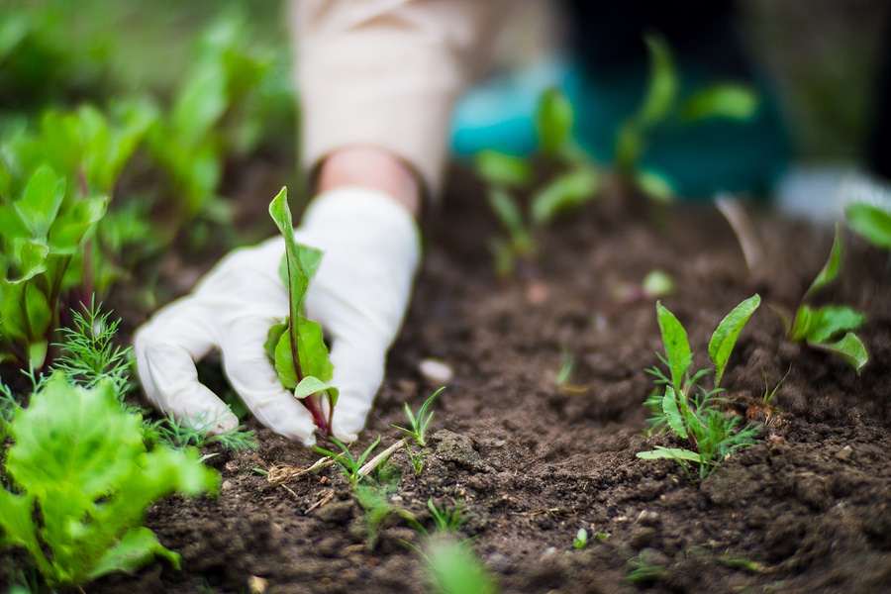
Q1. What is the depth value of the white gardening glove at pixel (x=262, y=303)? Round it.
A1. 46 centimeters

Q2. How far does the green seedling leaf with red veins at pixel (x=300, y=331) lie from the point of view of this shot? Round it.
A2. 42 centimeters

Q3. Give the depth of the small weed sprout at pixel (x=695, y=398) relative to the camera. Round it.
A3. 45 centimeters

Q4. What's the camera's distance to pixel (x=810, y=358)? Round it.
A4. 47 centimeters

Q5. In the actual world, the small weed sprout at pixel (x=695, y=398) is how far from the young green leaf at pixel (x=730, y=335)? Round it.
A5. 4 centimeters

